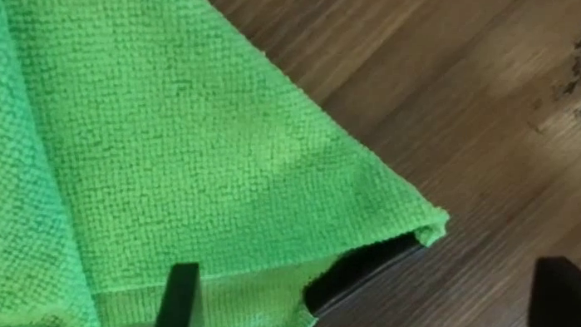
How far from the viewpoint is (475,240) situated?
257mm

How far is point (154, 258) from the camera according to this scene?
19.4 cm

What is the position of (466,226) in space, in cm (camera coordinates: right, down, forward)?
(7.2, 2.6, 25.2)

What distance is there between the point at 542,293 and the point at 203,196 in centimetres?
10.3

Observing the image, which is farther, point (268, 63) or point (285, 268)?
point (285, 268)

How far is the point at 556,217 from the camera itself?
27.0 centimetres

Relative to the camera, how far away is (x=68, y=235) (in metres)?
0.17

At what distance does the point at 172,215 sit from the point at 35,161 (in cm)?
4.8

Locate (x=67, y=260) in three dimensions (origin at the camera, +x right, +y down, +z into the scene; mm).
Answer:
(-66, 29, 176)

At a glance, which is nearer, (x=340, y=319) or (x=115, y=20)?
(x=115, y=20)

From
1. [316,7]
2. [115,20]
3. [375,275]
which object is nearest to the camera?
[115,20]

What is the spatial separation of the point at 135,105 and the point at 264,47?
44mm

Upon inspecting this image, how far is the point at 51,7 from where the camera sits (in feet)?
0.53

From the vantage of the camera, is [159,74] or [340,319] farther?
[340,319]

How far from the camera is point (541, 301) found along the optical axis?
15.7 cm

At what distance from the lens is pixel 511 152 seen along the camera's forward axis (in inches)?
9.68

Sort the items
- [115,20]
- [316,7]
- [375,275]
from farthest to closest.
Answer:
[375,275]
[316,7]
[115,20]

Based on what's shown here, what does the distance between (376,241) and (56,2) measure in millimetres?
123

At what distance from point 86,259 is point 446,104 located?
0.14 m

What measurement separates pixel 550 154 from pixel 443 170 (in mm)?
51

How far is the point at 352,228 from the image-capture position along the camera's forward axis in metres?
0.21

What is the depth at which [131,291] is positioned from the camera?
7.81 inches

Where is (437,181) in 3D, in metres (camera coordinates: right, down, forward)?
(0.057, 0.007, 0.238)
